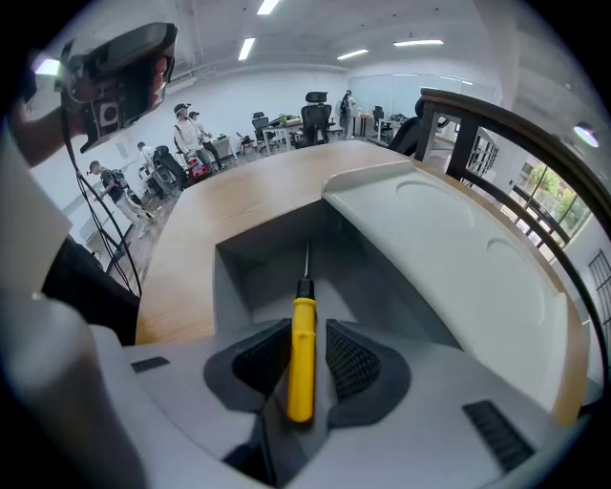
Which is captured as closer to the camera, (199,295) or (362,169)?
(362,169)

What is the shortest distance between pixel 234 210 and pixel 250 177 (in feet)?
0.58

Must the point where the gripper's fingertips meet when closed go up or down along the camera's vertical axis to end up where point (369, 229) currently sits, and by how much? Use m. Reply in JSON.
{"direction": "up", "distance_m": 0.067}

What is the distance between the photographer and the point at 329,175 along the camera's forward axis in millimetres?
329

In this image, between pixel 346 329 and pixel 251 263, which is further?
pixel 251 263

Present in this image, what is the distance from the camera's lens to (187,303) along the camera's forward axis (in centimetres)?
15.2

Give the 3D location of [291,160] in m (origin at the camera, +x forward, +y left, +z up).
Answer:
(0.440, 0.048, 0.297)

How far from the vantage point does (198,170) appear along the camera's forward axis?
170.7cm

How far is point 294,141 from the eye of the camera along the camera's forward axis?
209.9 cm

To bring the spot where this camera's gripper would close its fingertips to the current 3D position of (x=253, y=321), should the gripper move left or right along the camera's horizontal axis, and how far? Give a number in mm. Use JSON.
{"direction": "left", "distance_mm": 46}

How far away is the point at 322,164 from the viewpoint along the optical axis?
0.39m

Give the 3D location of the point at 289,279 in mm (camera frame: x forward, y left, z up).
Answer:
(156, 18, -33)

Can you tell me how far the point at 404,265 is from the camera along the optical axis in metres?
0.08

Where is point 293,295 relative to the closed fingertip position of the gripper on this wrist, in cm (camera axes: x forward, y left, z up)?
(3.8, 0.6, 0.5)

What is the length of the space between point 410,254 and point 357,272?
0.08 metres

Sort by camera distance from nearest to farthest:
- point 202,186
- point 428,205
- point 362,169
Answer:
point 428,205, point 362,169, point 202,186

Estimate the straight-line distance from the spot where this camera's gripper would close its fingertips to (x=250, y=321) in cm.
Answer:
5.4

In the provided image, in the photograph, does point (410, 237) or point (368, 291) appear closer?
point (410, 237)

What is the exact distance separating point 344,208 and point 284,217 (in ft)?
0.19

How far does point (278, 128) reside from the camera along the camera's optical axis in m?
2.00

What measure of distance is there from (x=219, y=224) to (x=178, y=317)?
0.17m

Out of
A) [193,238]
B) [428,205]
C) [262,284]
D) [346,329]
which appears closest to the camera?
[346,329]

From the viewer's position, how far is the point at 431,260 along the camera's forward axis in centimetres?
7.4

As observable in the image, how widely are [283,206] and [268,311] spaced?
0.19m

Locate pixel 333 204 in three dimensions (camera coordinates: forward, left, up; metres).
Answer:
(0.122, -0.024, 0.039)

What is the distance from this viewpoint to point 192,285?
0.556ft

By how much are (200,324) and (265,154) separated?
458.2cm
